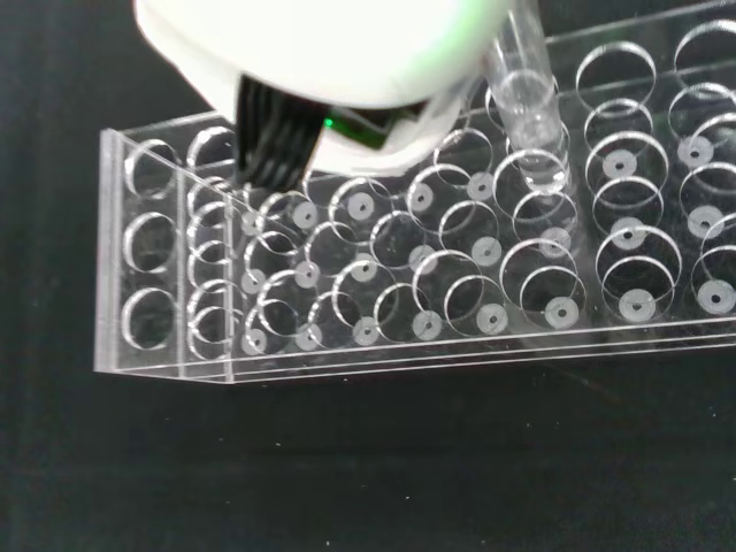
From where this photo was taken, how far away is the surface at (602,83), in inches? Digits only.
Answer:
9.7
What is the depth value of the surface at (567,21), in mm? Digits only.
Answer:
264
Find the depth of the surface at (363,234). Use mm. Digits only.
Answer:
270
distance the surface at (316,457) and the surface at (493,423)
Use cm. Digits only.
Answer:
6.9
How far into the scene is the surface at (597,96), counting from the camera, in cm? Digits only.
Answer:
24.7
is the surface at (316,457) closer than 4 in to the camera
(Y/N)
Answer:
N.
